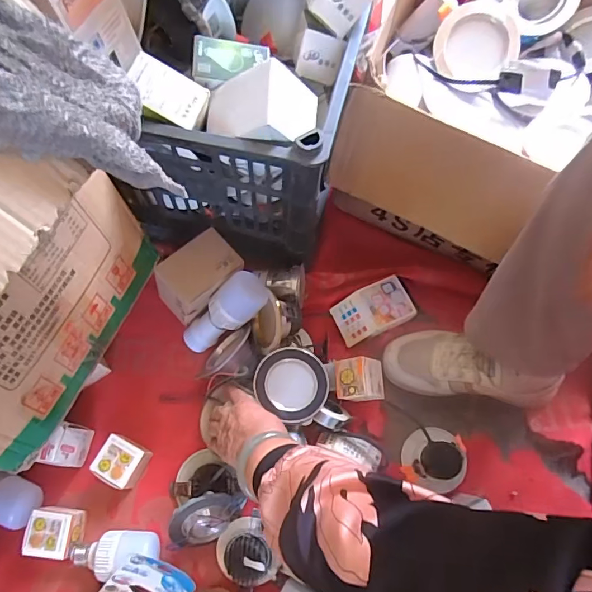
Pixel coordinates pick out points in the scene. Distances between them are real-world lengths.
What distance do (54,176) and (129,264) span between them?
8.13 inches

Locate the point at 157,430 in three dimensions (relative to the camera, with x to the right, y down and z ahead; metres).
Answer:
(-0.198, 0.193, 0.612)

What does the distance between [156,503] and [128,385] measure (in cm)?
17.5

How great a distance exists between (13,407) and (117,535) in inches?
9.09

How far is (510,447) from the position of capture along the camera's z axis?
638 mm

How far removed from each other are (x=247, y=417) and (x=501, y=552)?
0.336 m

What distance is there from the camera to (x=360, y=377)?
1.934ft

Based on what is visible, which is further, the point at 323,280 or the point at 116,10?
the point at 323,280

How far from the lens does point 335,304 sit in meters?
0.672

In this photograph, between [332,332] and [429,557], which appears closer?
[429,557]

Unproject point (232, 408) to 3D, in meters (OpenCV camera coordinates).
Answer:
(-0.079, 0.139, 0.535)

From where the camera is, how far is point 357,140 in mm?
546

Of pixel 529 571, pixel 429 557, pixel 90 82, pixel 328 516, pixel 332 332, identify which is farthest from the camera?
pixel 332 332

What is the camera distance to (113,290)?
0.509m

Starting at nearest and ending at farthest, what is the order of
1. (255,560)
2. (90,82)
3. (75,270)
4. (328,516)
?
(328,516)
(90,82)
(75,270)
(255,560)

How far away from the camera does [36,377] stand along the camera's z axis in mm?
430

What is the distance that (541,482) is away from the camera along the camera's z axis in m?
0.612

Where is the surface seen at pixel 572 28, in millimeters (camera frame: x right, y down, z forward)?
(345, -332, 610)

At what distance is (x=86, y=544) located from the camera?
54.9 centimetres

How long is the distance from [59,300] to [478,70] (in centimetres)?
54.4

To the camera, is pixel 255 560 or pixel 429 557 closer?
pixel 429 557

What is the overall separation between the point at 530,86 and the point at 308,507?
526 mm

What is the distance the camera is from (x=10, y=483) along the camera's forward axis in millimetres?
531
